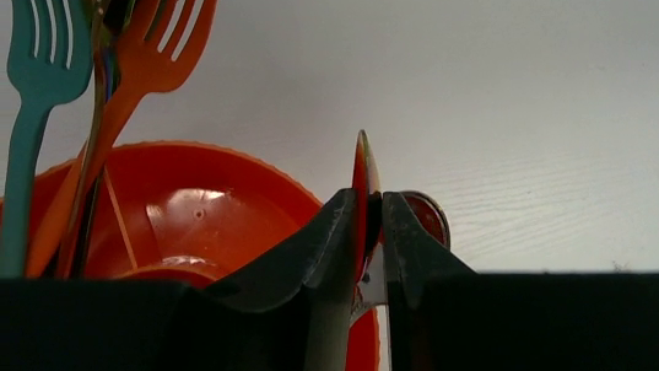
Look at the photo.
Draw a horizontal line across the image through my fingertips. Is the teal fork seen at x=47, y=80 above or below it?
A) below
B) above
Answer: B)
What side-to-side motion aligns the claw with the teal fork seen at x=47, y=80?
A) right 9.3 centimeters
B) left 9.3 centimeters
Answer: B)
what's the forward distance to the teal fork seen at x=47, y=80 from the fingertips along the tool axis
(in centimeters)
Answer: 1.9 centimeters.
